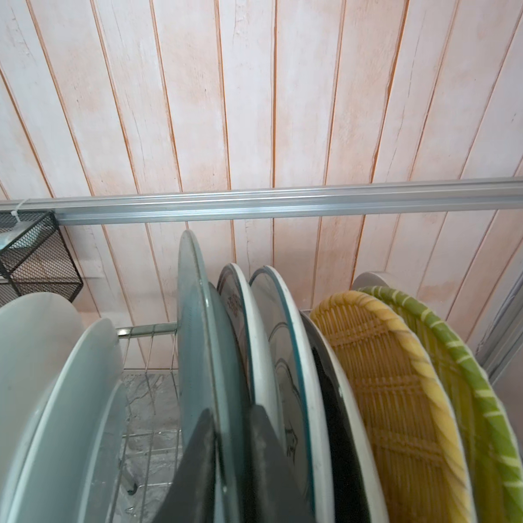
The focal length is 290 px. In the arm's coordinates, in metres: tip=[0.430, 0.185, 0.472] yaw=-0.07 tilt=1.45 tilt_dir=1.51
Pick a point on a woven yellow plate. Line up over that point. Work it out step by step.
Woven yellow plate: pixel (385, 360)
Spot straight below the gripper: (237, 424)
Error right in the picture: about 0.075 m
Error up in the picture: about 0.051 m
Picture right, in the arm's axes = (cos(yaw), sin(yaw)) = (cos(-0.07), sin(-0.07)) = (0.998, -0.070)
Picture up, in the arm's axes = (-sin(yaw), cos(yaw)) = (0.070, 0.998)
Move = error right * picture right + error up * picture up = 0.075 * (0.998, -0.070) + 0.051 * (0.070, 0.998) = (0.078, 0.046) m
New position = tip + move = (0.430, 0.185) + (0.078, 0.046) = (0.508, 0.231) m
Distance to move = sqrt(0.078^2 + 0.046^2) = 0.091 m
Lined up to begin with (within 0.02 m)? 0.091 >= 0.02, so no
